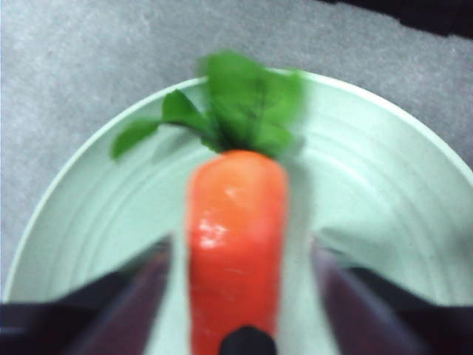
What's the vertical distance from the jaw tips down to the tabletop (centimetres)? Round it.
2

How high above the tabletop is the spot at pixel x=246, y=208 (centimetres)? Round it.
4

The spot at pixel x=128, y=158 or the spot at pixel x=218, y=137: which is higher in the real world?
spot at pixel x=218, y=137

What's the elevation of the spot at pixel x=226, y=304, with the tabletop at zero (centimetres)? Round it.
4

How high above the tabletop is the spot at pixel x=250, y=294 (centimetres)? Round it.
4

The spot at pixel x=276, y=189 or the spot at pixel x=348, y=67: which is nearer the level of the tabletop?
spot at pixel x=348, y=67

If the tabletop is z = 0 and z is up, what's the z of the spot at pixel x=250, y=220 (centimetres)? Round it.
4

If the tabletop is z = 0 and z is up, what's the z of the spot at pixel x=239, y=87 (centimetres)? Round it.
4

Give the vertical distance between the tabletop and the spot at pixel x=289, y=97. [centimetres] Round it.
3

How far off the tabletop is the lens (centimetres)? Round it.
15

